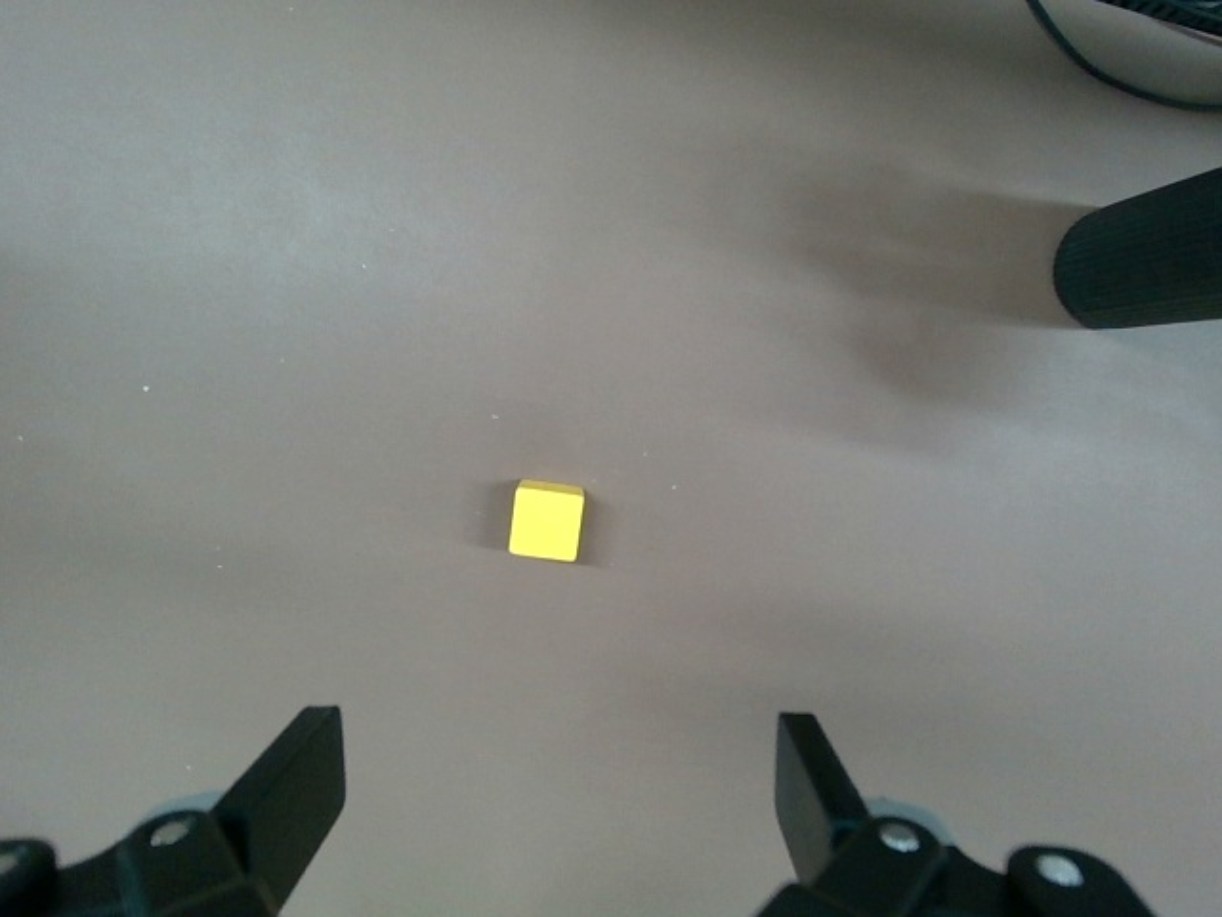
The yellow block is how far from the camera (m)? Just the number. 0.539
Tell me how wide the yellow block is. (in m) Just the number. 0.048
